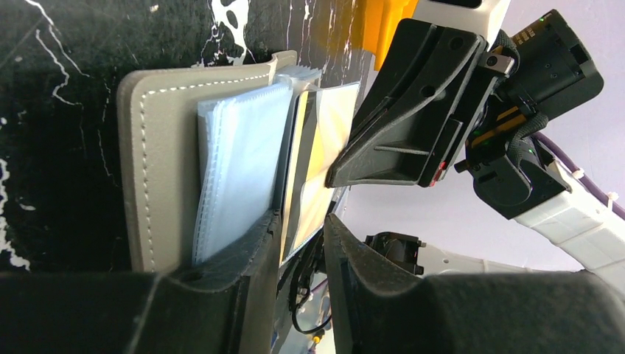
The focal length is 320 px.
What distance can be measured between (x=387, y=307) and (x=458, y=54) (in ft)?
0.61

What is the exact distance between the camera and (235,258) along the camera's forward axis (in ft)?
0.29

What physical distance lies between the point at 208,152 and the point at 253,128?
22 millimetres

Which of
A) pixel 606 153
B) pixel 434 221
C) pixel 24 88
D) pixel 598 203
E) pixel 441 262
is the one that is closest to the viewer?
pixel 24 88

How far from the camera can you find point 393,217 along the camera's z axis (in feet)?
2.46

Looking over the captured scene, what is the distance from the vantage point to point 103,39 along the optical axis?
0.08 meters

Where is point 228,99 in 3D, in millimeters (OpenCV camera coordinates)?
(-22, -23, 90)

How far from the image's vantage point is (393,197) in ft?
2.39

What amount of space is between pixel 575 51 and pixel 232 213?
26.1cm

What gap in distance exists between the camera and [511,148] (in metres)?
0.27

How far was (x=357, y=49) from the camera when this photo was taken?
1.373ft

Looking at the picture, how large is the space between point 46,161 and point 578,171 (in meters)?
0.40

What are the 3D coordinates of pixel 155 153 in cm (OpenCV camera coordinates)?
(-3.7, -0.6, 7.8)

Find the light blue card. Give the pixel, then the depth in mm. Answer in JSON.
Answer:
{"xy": [236, 158], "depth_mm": 101}

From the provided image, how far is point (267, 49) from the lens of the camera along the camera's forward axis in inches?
6.45

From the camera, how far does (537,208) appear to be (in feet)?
0.95

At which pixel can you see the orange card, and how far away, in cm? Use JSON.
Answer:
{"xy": [324, 158], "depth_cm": 16.6}

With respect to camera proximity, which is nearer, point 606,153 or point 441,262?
point 441,262

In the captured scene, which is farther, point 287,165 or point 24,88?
point 287,165
